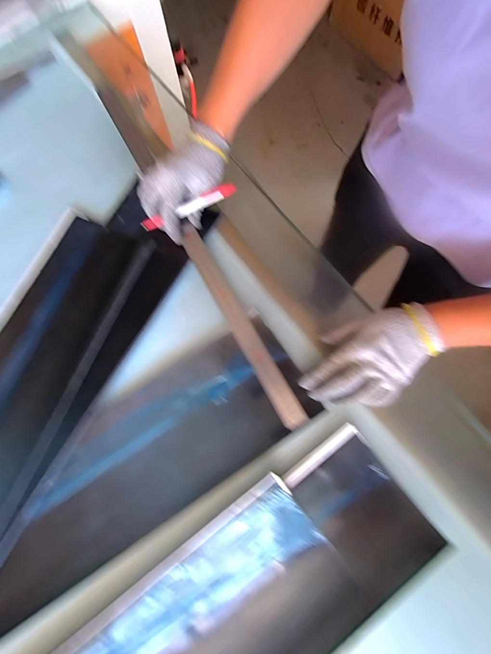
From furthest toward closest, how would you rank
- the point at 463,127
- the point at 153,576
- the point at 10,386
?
the point at 10,386, the point at 153,576, the point at 463,127

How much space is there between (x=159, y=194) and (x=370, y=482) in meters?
0.449

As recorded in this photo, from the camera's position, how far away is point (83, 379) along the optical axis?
0.362 m

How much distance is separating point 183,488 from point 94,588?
14.3 cm

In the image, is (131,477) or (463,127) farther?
(131,477)

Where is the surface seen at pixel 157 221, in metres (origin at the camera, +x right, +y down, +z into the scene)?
(-0.124, -0.148, 0.396)

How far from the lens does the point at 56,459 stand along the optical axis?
1.152 ft

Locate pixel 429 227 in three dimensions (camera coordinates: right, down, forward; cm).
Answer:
(23.7, -12.9, 36.5)

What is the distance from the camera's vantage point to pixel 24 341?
387 millimetres

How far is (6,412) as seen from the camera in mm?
362

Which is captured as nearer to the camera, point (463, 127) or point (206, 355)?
point (463, 127)

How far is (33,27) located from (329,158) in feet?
5.197

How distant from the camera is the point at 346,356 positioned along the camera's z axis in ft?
1.127

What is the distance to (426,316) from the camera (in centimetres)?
33.2

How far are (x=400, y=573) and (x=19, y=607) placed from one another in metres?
0.423

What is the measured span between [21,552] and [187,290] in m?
0.372

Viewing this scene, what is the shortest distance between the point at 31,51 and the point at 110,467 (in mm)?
792

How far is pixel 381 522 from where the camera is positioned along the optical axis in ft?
1.015

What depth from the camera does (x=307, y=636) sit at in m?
0.303

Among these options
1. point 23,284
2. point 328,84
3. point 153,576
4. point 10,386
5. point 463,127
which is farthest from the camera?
point 328,84

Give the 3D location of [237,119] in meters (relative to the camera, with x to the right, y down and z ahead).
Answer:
(-0.010, -0.273, 0.371)

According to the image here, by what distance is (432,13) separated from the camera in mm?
191

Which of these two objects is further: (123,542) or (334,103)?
(334,103)
